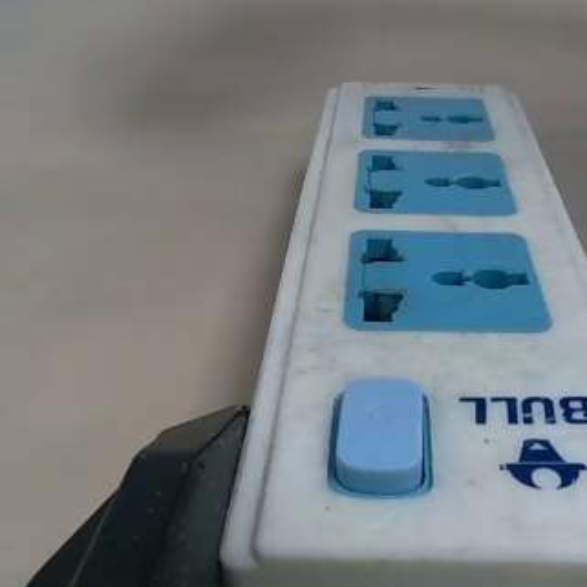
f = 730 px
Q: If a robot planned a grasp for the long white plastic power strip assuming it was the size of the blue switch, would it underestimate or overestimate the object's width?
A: underestimate
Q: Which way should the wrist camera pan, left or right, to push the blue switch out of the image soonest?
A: left
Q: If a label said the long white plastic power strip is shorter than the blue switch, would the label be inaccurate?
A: yes
